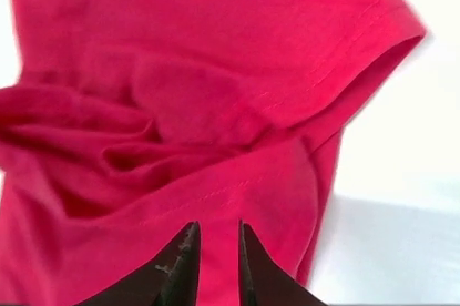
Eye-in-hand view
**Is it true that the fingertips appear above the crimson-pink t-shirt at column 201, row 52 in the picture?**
no

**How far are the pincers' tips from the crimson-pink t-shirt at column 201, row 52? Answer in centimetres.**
11.0

